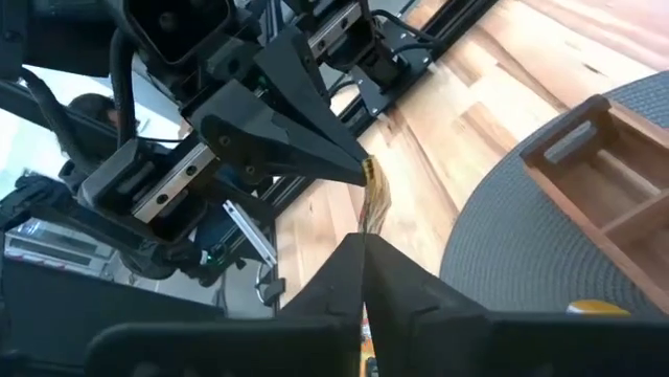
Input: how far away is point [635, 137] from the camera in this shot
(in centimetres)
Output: 25.1
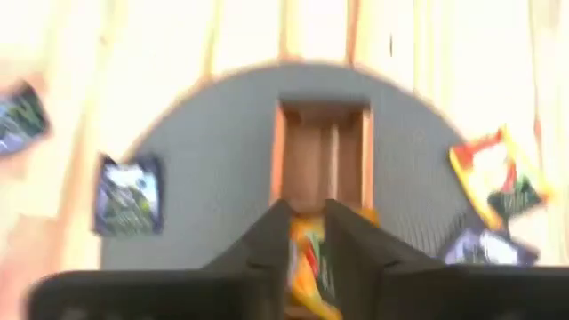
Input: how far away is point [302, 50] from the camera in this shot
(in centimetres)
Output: 30.1
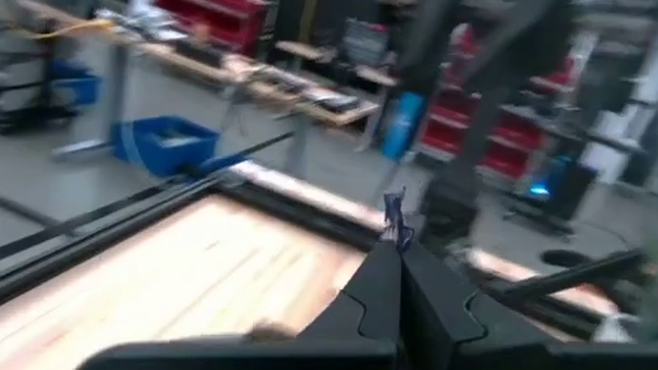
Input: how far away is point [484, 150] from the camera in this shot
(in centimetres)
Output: 58.4
